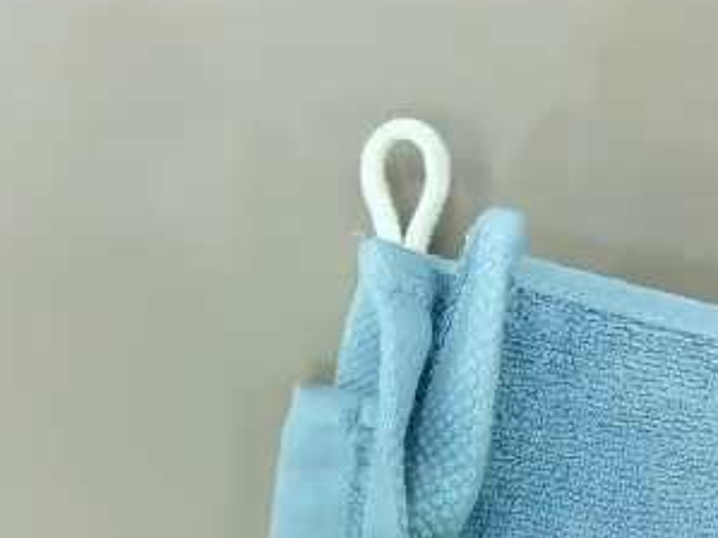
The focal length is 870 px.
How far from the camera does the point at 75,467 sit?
23.6 cm

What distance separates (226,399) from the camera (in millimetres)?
225

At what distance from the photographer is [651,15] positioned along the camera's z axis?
0.656 feet

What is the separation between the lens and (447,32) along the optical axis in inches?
8.34

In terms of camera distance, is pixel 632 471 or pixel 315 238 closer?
pixel 632 471

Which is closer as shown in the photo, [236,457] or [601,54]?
[601,54]

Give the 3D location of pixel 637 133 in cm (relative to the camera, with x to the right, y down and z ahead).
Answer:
(6.6, -3.4, 20.1)

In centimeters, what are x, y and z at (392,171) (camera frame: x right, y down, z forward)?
(0.8, -2.4, 21.6)

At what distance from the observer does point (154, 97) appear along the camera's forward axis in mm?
231

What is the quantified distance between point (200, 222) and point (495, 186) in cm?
7.7

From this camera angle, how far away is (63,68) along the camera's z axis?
23.8 cm

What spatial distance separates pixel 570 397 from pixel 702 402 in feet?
0.100

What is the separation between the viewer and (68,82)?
0.780ft

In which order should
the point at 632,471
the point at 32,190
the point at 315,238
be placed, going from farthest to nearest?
the point at 32,190, the point at 315,238, the point at 632,471

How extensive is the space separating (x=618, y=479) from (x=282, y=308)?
0.093 m

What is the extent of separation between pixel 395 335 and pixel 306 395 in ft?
0.212

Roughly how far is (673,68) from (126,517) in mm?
188

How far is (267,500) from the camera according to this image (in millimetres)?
222

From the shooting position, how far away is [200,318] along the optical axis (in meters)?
0.227

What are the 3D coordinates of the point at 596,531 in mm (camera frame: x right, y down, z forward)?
(54, 59, 185)

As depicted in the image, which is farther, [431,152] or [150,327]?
[150,327]

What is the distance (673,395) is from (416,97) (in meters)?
0.095

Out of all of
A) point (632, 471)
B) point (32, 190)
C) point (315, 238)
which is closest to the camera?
point (632, 471)
